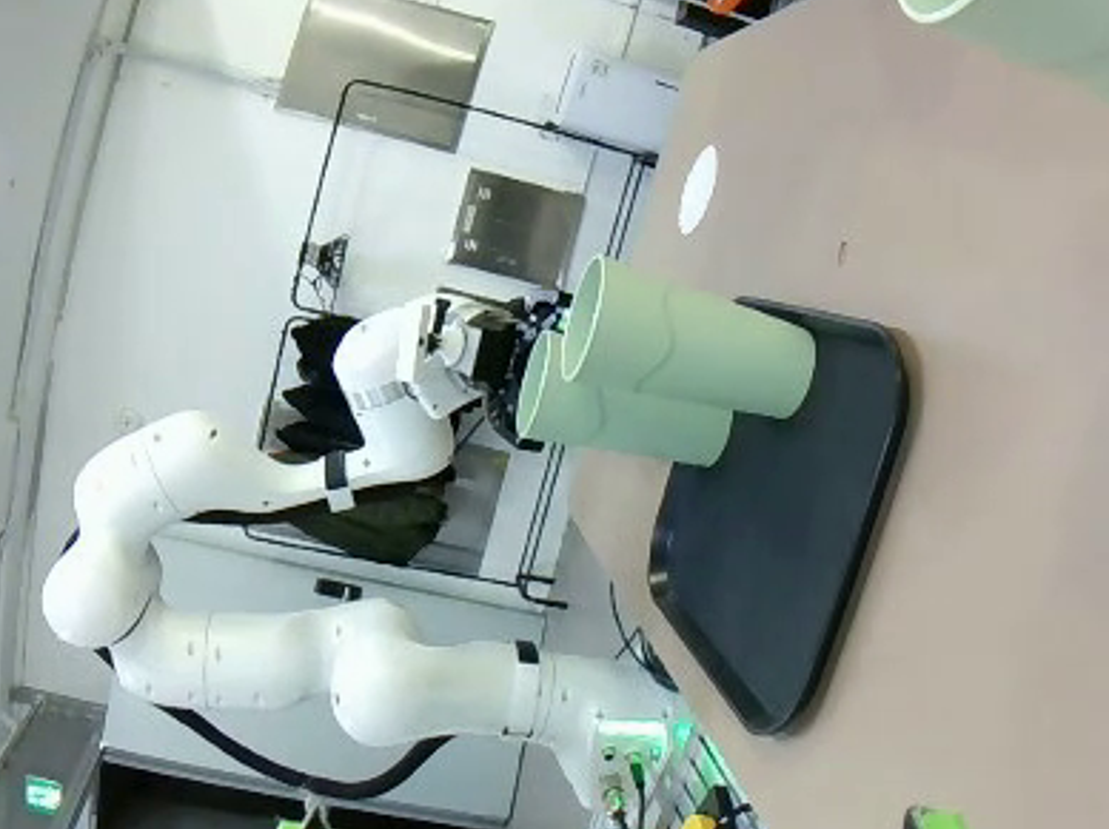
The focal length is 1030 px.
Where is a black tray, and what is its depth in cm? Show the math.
Pixel: (762, 539)
Edge pixels: (714, 681), (836, 316)
Size in the image = sqrt((836 - 714)^2 + (681 - 316)^2) = 385 px
True size: about 26.5 cm
Distance = focal length * true size / size in the image = 1030 * 26.5 / 385 = 70.9 cm
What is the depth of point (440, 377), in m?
1.00
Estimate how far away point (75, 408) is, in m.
4.19
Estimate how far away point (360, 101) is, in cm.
403.1
